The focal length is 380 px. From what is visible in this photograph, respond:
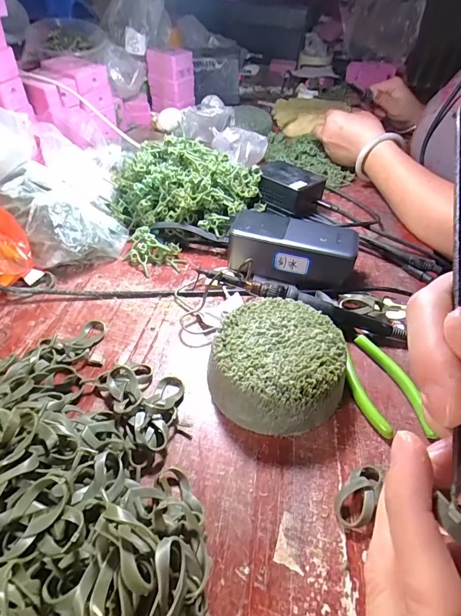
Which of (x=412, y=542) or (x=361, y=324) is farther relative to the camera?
(x=361, y=324)

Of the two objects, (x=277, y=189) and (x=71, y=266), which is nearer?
(x=71, y=266)

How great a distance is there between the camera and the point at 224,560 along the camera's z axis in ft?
0.73

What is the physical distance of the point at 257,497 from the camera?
24.9 cm

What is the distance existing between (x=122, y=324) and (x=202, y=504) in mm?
178

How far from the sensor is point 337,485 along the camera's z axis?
0.842ft

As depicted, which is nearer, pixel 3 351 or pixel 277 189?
pixel 3 351

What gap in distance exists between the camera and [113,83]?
615mm

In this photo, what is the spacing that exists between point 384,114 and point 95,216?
0.55 metres

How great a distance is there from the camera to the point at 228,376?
0.27m

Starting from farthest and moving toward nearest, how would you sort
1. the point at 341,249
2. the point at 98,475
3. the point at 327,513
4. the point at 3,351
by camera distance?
1. the point at 341,249
2. the point at 3,351
3. the point at 327,513
4. the point at 98,475

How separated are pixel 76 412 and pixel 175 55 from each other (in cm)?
63.3

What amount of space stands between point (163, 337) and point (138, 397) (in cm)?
7.2

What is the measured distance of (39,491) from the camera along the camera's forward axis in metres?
0.20

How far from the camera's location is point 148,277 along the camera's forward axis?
1.314 feet

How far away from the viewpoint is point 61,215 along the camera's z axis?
384mm

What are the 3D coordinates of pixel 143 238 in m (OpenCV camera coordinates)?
(-0.096, -0.078, 0.417)

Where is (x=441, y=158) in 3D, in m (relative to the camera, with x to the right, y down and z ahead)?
(0.276, -0.195, 0.491)

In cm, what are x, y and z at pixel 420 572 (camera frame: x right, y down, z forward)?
(4.7, 6.6, 9.3)

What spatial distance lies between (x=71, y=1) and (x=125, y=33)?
110mm

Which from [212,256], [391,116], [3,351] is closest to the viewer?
[3,351]

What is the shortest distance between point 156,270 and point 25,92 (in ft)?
1.01

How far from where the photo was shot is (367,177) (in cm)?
55.3
